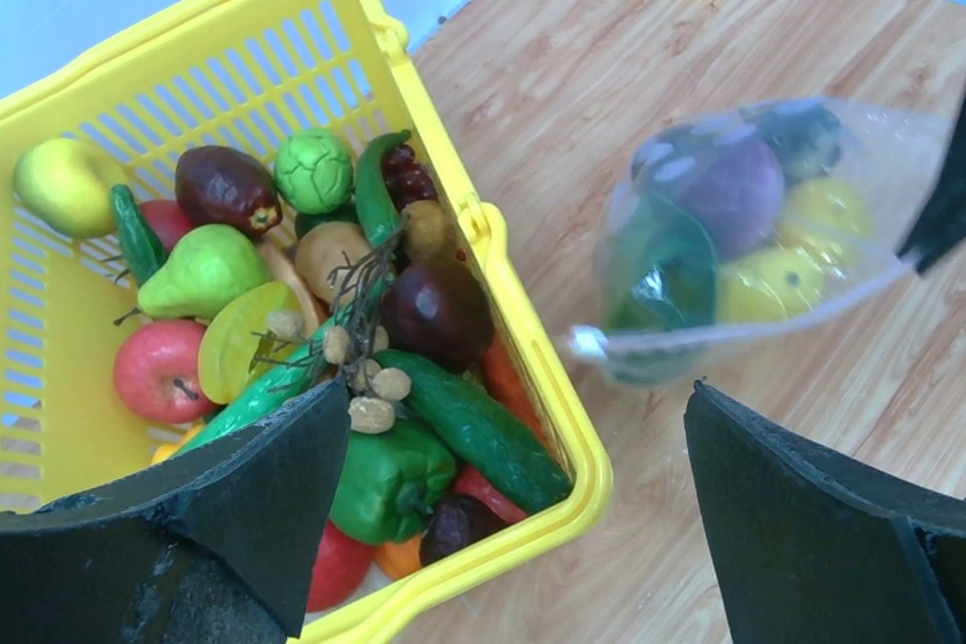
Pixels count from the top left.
Input: Would the yellow fruit located at <234, 342> remain out ahead of the end effector after it moves 10 centimetres forward? (Y/N)
Output: Y.
Input: what's the side-to-side gap from the fingers to the yellow fruit located at <234, 342>
Round it.
Output: Left by 19 centimetres.
